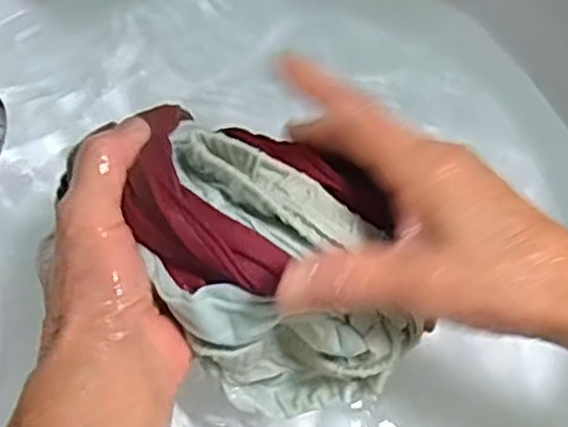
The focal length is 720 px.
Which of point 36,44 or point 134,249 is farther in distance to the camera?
point 36,44

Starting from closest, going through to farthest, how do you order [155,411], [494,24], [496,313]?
1. [496,313]
2. [155,411]
3. [494,24]

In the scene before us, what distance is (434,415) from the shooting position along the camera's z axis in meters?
0.39

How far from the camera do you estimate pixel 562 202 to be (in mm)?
411

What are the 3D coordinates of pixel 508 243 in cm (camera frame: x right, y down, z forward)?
(7.7, 1.0, 24.4)

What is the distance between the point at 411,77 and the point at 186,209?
248mm

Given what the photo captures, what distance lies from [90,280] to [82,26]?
0.797ft

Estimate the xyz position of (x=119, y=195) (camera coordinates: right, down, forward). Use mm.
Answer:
(-64, -7, 291)

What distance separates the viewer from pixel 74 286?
0.904ft

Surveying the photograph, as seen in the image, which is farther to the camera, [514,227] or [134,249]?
[134,249]

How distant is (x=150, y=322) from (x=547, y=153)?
0.26m

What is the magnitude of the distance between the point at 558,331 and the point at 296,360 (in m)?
0.13

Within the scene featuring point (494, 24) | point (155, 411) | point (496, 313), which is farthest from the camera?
point (494, 24)

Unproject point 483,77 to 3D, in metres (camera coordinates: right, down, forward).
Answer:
(0.124, -0.084, 0.444)

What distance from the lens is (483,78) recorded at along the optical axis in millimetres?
444

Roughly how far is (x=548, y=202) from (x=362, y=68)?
0.15 m

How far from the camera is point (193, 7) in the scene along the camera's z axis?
482mm

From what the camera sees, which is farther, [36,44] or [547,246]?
[36,44]

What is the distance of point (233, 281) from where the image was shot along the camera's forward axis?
27.8 centimetres

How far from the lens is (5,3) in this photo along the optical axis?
43.9 cm

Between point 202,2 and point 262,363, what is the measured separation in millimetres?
261

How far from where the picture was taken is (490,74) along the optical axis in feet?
1.45

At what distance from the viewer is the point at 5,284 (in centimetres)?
37.9
